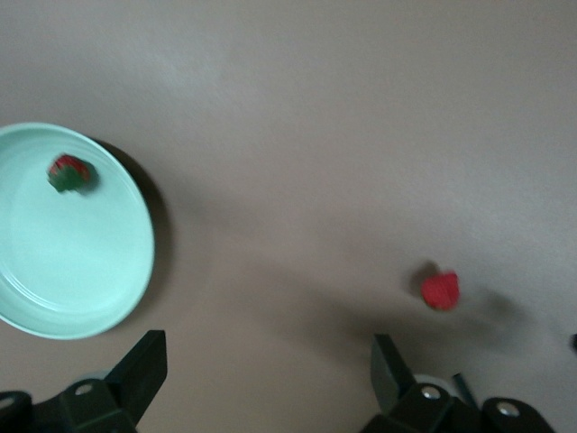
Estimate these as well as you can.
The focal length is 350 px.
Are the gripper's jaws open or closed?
Open
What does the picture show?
A pale mint-green plate with a red and green strawberry-like item on it, a small red object on a plain greyish surface, and black gripper jaws at the bottom edge.
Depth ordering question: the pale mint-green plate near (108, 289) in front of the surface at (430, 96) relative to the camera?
no
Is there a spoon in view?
No, there isn't one.
